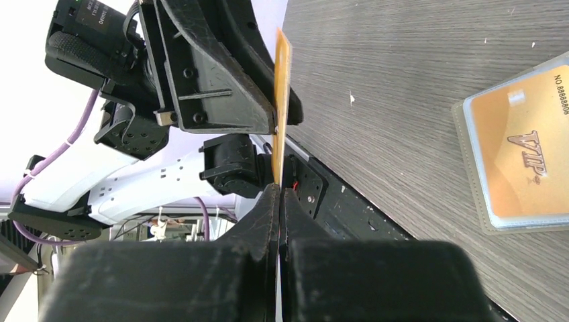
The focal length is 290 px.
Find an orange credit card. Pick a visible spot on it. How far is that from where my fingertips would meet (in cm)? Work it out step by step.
Where the fingertips would meet: pixel (280, 194), depth ≈ 14.9 cm
Orange credit card: pixel (518, 112), depth ≈ 18.7 cm
Forward = object depth - fingertip depth = 18.7 - 14.9 = 3.8 cm
Right of the fingertips ≈ 15.4 cm
Down from the fingertips ≈ -4.9 cm
Straight-line distance = sqrt(forward^2 + right^2 + down^2) = sqrt(3.8^2 + 15.4^2 + (-4.9)^2) = 16.6 cm
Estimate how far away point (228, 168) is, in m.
0.406
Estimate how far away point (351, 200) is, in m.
0.357
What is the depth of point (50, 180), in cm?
35.9
